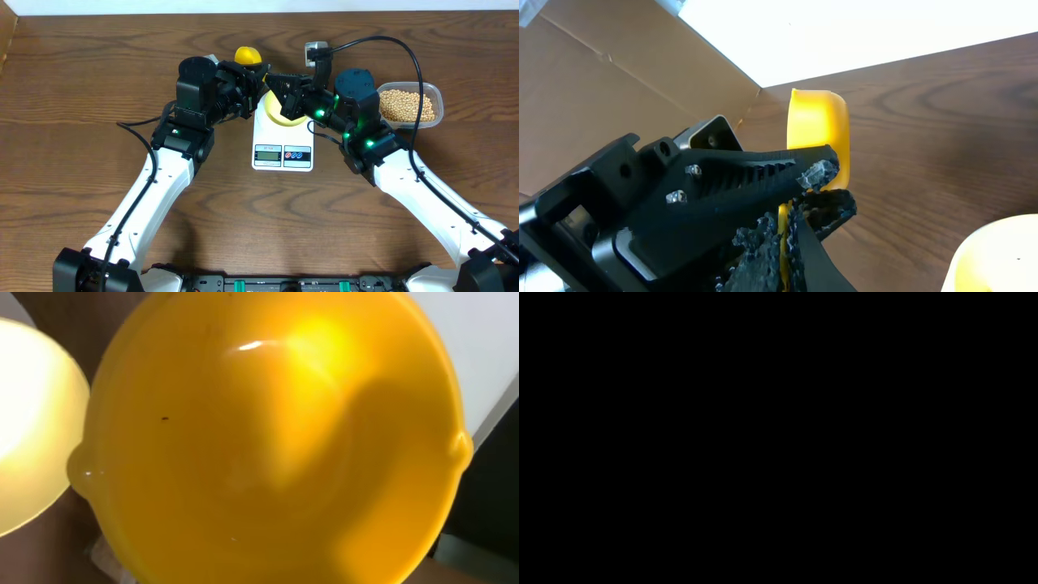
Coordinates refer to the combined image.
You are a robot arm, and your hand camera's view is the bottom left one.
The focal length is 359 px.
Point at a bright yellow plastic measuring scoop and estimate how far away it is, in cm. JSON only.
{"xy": [270, 453], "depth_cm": 8.6}
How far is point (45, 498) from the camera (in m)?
0.219
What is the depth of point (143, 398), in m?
0.075
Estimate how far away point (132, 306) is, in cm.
31.9
